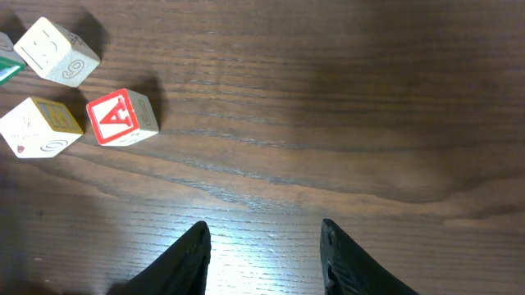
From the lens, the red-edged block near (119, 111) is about 17.1 cm away.
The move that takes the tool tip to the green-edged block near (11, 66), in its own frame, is 18.9 cm left, 4.3 cm up and 13.3 cm forward.
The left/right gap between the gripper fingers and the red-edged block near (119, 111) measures 9.1 cm left.
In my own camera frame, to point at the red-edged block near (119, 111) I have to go up.
